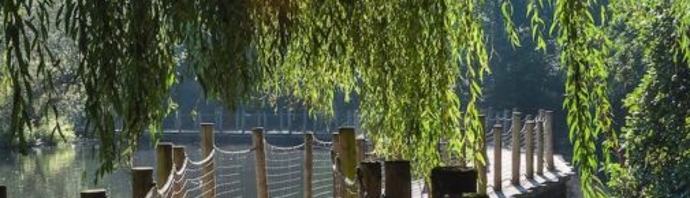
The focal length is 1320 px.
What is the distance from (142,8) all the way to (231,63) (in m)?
0.33

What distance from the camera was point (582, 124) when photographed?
440 cm

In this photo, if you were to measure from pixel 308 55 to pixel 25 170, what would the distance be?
2791 centimetres

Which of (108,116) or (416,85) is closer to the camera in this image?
(108,116)

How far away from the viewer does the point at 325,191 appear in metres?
24.7

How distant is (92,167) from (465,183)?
1089 inches

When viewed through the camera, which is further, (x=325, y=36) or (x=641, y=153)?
(x=641, y=153)

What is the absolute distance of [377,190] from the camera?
20.6ft

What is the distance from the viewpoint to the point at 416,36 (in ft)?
14.5

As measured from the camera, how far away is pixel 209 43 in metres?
3.96

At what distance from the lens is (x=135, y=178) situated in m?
7.28

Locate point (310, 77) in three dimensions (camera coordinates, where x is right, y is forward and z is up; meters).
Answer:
(-0.13, 4.87, 0.08)

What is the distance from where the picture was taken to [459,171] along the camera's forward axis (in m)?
3.61

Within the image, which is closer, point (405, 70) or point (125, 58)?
point (125, 58)

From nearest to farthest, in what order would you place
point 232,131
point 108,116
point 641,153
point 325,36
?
point 108,116
point 325,36
point 641,153
point 232,131

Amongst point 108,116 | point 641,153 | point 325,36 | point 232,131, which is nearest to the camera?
point 108,116

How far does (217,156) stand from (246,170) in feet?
23.9

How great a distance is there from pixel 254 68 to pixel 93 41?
2.16ft

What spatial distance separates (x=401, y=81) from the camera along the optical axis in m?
4.52

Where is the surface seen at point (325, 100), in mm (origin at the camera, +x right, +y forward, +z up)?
(-77, 5288, -5)

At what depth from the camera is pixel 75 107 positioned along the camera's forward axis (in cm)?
4534

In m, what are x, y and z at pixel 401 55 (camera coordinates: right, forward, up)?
(0.19, 4.50, 0.15)

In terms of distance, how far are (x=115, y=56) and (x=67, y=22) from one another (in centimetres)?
18
